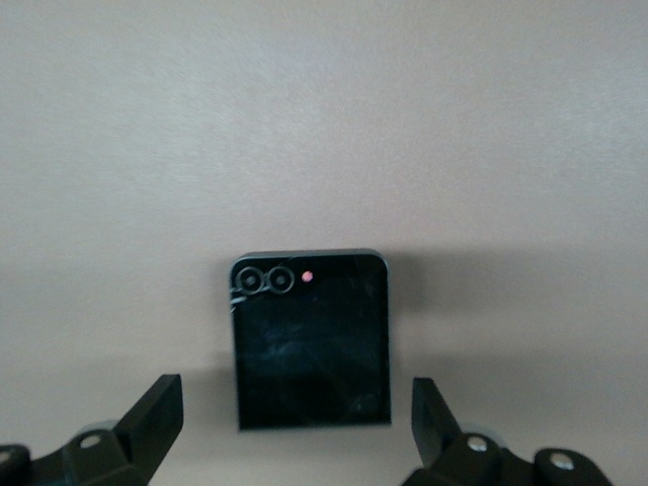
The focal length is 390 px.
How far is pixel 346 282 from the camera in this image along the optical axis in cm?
18.1

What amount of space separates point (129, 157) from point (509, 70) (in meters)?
0.184

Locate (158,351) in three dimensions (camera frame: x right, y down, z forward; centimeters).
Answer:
(-8.4, 5.3, 19.4)

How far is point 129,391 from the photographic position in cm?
19.6

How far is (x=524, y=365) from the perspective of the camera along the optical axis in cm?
19.5

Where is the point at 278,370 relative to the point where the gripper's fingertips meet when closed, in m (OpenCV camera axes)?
(-0.012, -0.001, 0.021)

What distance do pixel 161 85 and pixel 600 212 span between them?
21.8 centimetres

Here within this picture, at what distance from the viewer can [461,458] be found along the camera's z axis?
0.327 feet

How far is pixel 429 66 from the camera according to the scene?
182 mm

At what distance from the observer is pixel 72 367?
0.195m

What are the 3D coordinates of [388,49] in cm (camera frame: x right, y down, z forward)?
(2.9, -9.1, 18.1)

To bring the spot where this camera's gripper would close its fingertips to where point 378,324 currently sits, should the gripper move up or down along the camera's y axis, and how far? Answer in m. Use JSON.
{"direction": "up", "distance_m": 0.022}

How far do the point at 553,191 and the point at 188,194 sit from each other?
175 mm

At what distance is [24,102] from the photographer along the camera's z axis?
0.182 m

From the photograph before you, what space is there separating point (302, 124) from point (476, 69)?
85mm

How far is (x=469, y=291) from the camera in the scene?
0.629ft

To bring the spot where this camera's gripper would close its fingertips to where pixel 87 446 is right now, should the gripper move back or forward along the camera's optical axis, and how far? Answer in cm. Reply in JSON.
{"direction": "back", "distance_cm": 6.1}

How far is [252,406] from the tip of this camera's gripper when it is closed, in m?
0.037

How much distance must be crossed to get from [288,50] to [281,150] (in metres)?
0.046

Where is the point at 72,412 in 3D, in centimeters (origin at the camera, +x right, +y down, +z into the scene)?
(-12.9, 8.5, 19.7)

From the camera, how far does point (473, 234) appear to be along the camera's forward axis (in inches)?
7.45

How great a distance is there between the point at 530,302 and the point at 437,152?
0.087m
